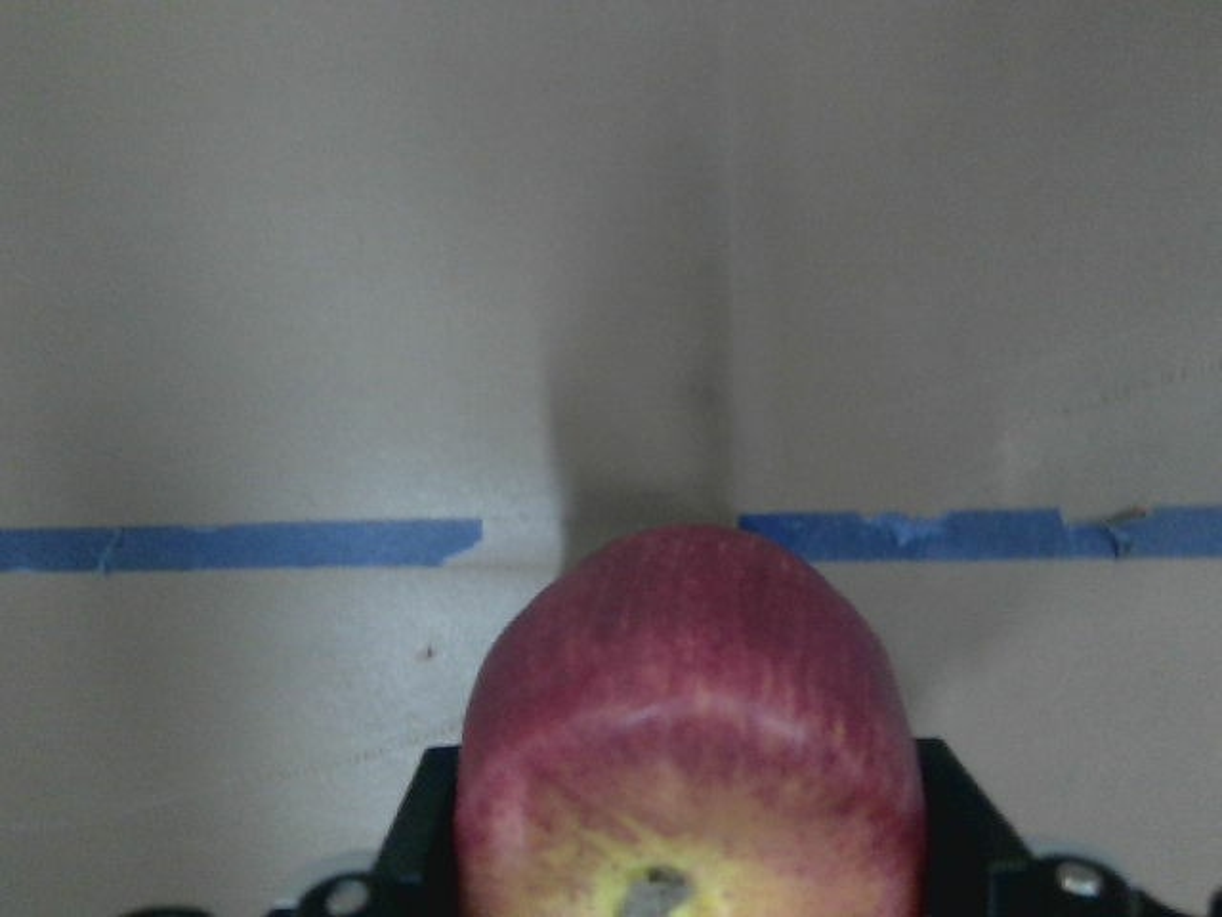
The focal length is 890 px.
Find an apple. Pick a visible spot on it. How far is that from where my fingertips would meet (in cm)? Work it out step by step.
Where the fingertips would meet: pixel (680, 778), depth ≈ 16.0 cm
Apple: pixel (690, 746), depth ≈ 12.4 cm
Forward = object depth - fingertip depth = 12.4 - 16.0 = -3.6 cm
Right of the fingertips ≈ -0.1 cm
Down from the fingertips ≈ -1.8 cm
Straight-line distance = √(forward² + right² + down²) = √((-3.6)² + (-0.1)² + (-1.8)²) = 4.0 cm
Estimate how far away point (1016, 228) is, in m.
0.15
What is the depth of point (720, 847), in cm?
12.5
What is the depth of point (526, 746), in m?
0.13
